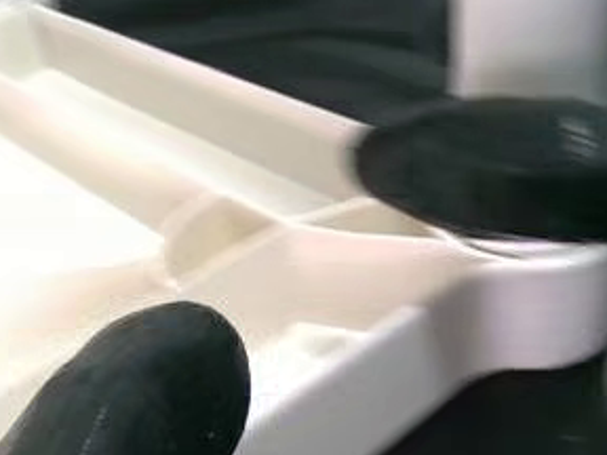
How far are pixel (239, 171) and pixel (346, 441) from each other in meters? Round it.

The distance is about 0.15 m.

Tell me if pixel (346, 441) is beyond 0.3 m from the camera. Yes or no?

no

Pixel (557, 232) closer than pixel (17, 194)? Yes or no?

yes

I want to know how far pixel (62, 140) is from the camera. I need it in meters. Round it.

Approximately 0.33 m.

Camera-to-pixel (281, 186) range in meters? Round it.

Pixel (281, 186) sits about 0.30 m away.

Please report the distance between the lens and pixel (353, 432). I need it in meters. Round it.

That's 0.19 m.

